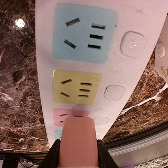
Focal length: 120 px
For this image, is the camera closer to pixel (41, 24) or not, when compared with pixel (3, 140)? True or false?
True
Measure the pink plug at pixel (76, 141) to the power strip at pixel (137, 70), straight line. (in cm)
6.5 cm
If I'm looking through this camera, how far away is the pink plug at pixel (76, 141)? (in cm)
7.5 cm
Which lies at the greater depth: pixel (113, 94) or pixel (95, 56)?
Pixel (113, 94)
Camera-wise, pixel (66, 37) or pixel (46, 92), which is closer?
Pixel (66, 37)
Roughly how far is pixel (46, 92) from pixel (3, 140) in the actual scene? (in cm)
28.3 cm
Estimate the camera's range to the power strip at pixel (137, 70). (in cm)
7.9 cm
